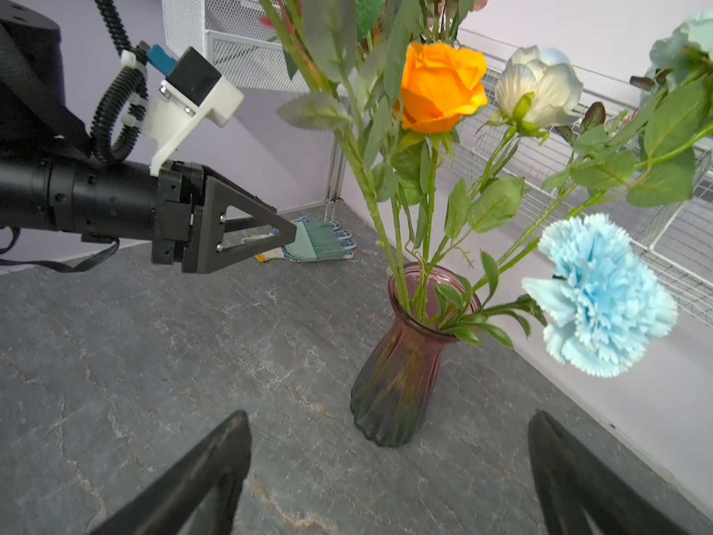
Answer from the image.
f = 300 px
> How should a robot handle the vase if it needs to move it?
Grip it gently but securely around the body and keep it upright, since it may break and the tall flowers could make it tip.
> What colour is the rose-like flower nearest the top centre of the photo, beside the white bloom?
Bright orange
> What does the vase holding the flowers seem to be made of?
The vase seems to be made of tinted, translucent glass.
> The frilled pale-blue carnation at 600,296: more than 200 millimeters from the lens or not? (yes/no)
no
